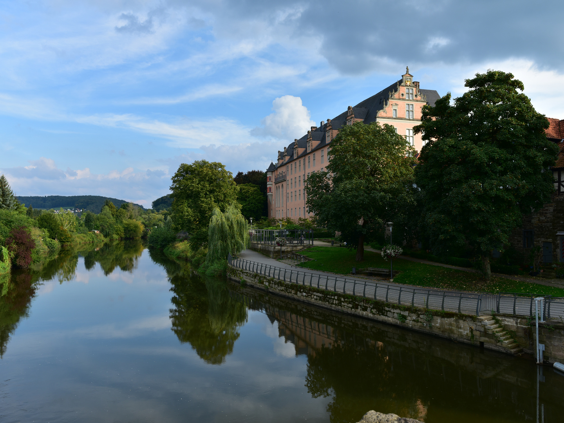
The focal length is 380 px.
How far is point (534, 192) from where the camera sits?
18.8 m

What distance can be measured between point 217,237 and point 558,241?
26.4 m

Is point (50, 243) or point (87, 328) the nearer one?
point (87, 328)

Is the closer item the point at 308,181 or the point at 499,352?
the point at 499,352

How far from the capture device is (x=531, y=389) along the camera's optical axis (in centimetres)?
1186

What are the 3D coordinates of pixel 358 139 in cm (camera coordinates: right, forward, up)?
(561, 2829, 530)

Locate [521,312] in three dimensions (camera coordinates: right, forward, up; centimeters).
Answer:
(914, 1468, -387)

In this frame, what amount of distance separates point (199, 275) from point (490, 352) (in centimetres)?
2906

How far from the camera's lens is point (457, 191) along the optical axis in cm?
1824

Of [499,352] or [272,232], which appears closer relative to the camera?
[499,352]

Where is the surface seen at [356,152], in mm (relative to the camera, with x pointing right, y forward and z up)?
(5448, 28058, 4280)

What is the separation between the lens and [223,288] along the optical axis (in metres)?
31.6

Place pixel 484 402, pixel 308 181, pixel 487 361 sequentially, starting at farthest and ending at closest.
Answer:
1. pixel 308 181
2. pixel 487 361
3. pixel 484 402

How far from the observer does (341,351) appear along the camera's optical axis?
52.5 ft

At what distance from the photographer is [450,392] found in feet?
39.3

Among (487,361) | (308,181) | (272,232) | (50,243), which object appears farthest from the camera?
(50,243)

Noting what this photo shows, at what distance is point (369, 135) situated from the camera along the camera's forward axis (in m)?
27.8

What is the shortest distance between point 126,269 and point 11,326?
25.1m

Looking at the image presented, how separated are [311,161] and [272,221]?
11105 mm

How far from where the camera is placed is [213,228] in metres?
36.6

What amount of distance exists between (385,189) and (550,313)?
1374cm

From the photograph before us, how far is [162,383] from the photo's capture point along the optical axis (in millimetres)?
12668

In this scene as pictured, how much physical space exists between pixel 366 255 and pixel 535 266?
1149cm
